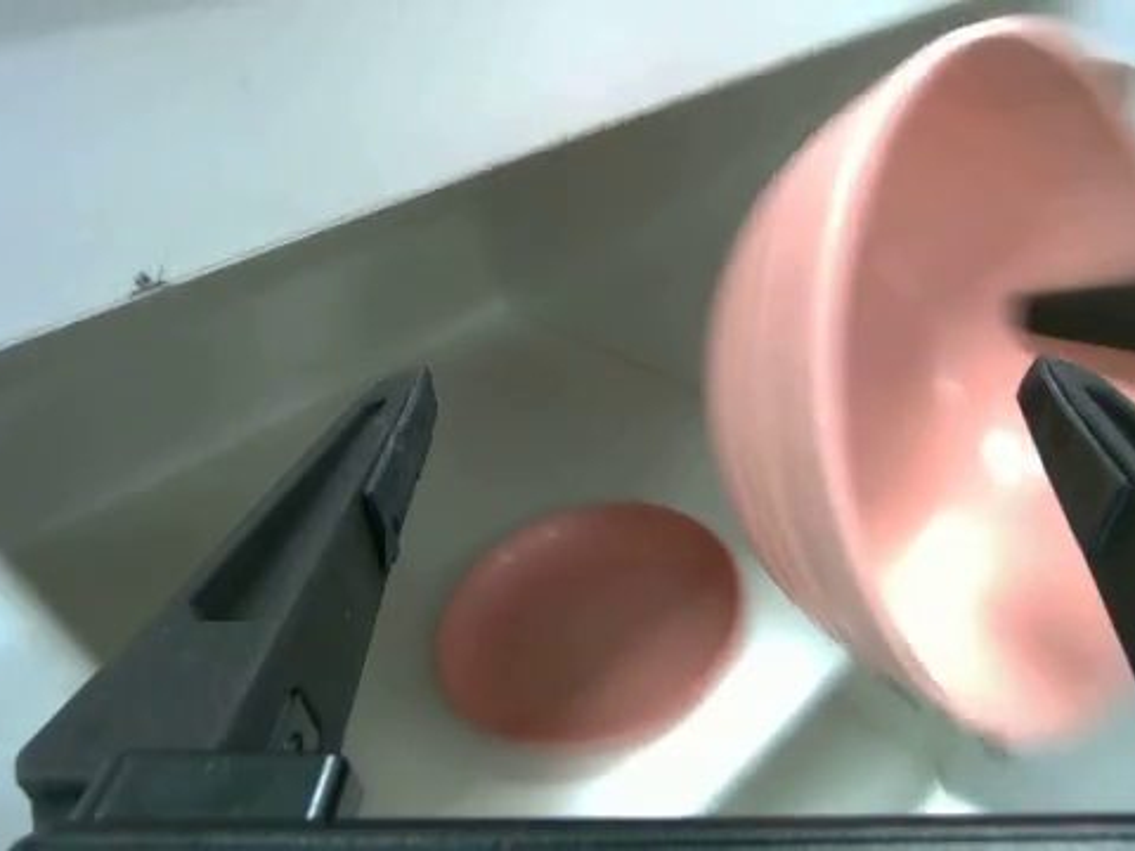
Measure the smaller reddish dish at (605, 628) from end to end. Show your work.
Physical size ≈ 17.2 cm
Edge pixels: (436, 628), (743, 628)
Size in pixels = 743 - 436 = 307 px
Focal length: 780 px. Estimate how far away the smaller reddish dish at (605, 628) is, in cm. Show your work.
Depth = focal length × physical size / size in pixels = 780 × 17.2 / 307 = 43.7 cm
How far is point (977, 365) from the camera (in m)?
0.250
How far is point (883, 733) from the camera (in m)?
0.654
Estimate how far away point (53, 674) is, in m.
0.141
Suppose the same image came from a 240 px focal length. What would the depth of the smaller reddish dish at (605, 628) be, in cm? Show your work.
Depth = focal length × physical size / size in pixels = 240 × 17.2 / 307 = 13.4 cm
